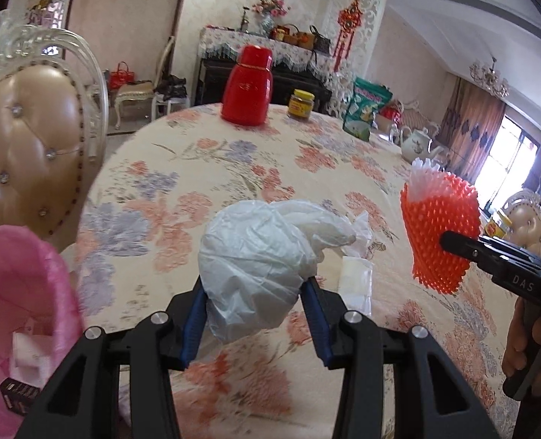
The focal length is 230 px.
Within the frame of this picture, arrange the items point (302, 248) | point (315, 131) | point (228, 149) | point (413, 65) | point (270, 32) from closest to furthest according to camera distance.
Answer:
point (302, 248) → point (228, 149) → point (315, 131) → point (270, 32) → point (413, 65)

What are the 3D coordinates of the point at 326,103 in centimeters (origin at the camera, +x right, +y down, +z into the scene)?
(70.6, -141.8, 254.5)

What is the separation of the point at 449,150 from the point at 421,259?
18.624 feet

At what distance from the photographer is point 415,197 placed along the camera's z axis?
6.81 inches

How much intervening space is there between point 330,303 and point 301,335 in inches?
5.39

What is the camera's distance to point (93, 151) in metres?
0.39

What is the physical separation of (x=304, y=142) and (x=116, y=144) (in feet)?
7.34

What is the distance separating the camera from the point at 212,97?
2.02m

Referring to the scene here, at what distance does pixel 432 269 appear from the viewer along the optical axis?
182 millimetres

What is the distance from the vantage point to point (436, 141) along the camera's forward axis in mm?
4004

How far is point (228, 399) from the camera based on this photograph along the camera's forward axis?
0.14m

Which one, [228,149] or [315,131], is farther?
[315,131]

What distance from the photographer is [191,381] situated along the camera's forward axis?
143mm

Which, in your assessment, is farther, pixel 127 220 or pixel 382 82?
pixel 382 82

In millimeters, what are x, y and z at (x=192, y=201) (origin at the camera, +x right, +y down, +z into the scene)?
(-108, -25, 312)

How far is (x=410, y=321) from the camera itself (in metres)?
0.24

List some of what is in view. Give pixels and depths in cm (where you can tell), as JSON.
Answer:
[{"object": "flat white wrapper", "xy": [356, 281], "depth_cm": 24.1}, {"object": "crumpled white plastic bag", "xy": [258, 258], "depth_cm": 10.1}, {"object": "tufted chair", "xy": [16, 149]}, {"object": "pink-lined bin", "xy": [5, 307]}, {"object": "net", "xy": [439, 229]}]

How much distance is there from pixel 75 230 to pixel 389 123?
3662 millimetres
